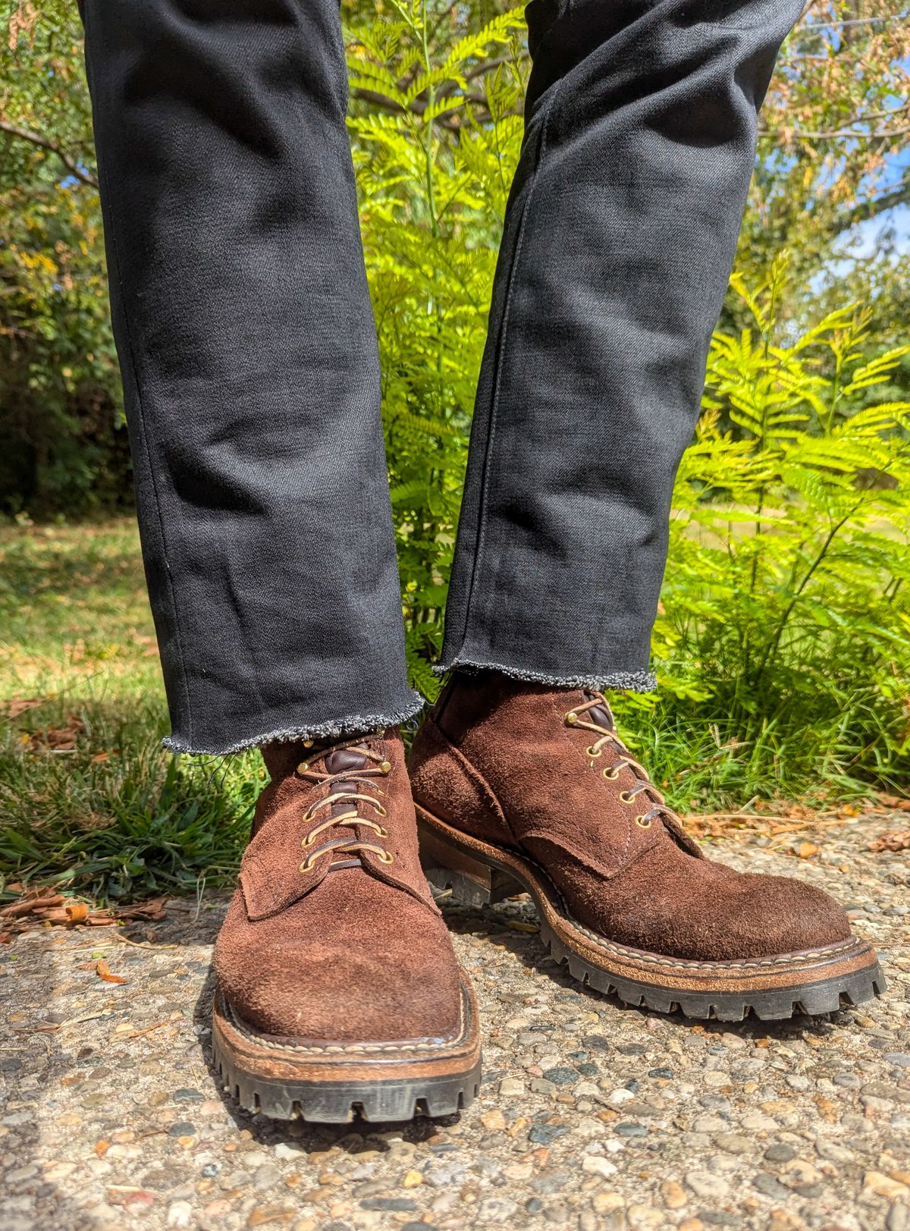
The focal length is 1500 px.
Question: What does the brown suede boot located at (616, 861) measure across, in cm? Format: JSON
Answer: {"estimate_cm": 9.7}

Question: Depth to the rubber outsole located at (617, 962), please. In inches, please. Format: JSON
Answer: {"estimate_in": 29.5}

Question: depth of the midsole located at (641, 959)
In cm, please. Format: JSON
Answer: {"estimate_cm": 74.3}

